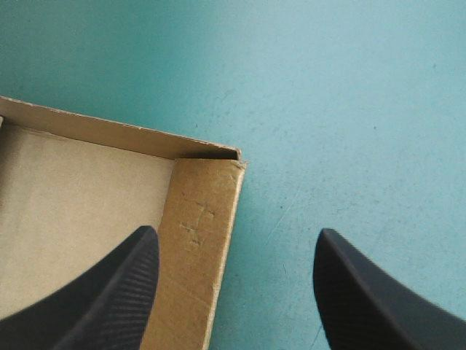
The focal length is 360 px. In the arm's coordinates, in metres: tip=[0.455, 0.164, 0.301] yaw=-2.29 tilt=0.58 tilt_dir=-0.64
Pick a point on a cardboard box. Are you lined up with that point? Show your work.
Cardboard box: at (84, 179)
Spot straight below the gripper: (242, 243)
Offset right in the image ≈ -0.143 m
Offset up in the image ≈ 0.054 m
Image right, in the arm's axes = (cos(yaw), sin(yaw)) = (cos(-2.29), sin(-2.29)) = (-0.659, -0.752)
Image up, in the arm's axes = (-sin(yaw), cos(yaw)) = (0.752, -0.659)
Move = offset right × image right + offset up × image up = -0.143 × (-0.659, -0.752) + 0.054 × (0.752, -0.659) = (0.135, 0.072) m
Goal = tip + move = (0.455, 0.164) + (0.135, 0.072) = (0.590, 0.236) m
Length of the move = √(0.135² + 0.072²) = 0.153 m
Lined up (within 0.02 m)? 0.153 ≥ 0.02, so no
